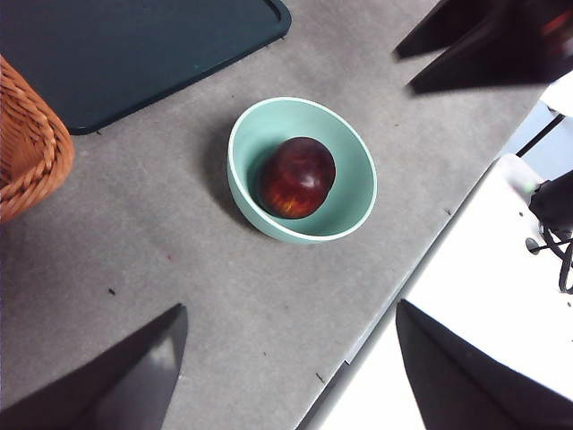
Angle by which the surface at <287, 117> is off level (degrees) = 78
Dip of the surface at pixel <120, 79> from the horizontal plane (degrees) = 1
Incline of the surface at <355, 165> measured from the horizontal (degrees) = 74
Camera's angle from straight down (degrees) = 32
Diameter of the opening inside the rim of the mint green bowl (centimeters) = 11.5
